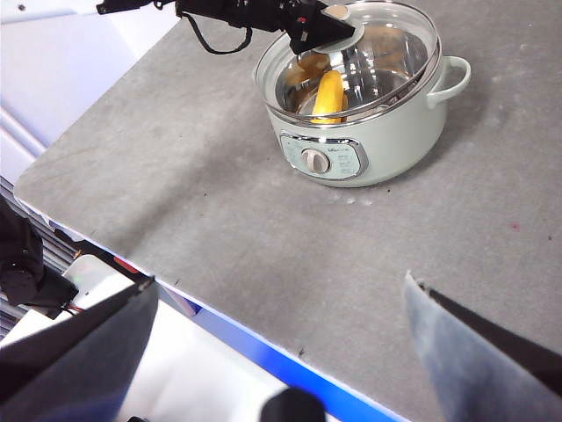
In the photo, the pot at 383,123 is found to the right of the gripper.
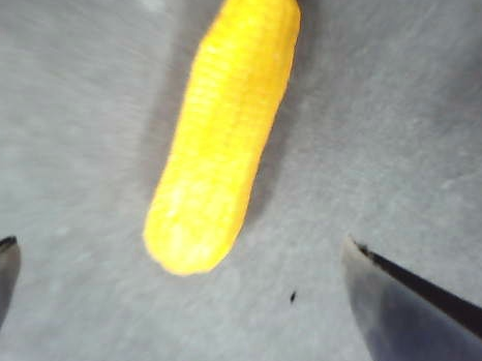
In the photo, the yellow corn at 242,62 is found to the right of the gripper.
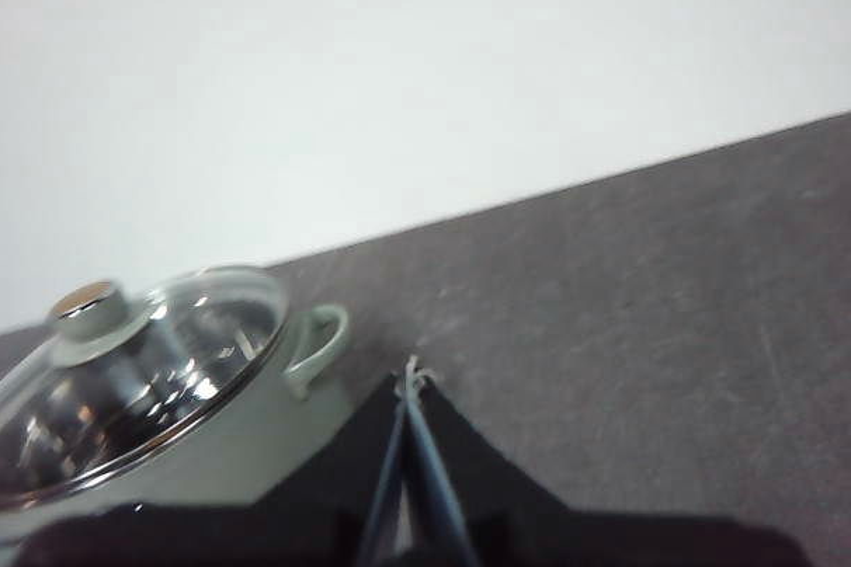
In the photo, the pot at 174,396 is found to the left of the gripper.
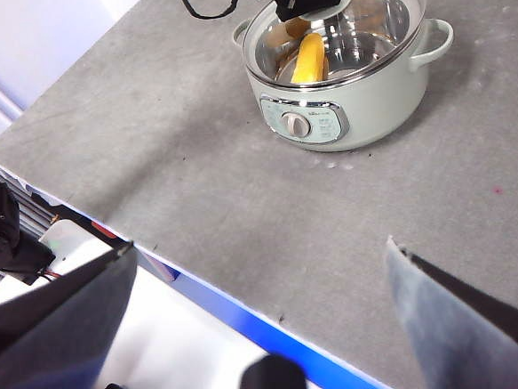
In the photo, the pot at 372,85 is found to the right of the gripper.
